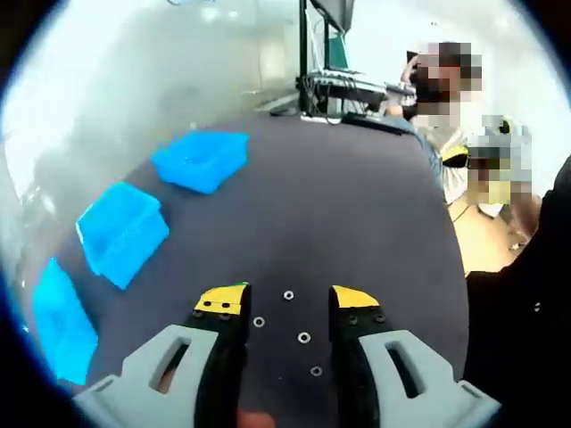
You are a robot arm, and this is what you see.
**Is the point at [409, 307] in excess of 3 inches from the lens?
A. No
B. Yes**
B. Yes

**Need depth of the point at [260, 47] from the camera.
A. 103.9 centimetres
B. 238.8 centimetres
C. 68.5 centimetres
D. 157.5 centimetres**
C. 68.5 centimetres

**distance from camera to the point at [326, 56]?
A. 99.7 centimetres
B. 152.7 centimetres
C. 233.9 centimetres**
A. 99.7 centimetres

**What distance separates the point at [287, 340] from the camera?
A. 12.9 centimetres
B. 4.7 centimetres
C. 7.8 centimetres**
A. 12.9 centimetres

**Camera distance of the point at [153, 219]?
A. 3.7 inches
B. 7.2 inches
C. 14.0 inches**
B. 7.2 inches

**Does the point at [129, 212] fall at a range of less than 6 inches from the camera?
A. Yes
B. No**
B. No

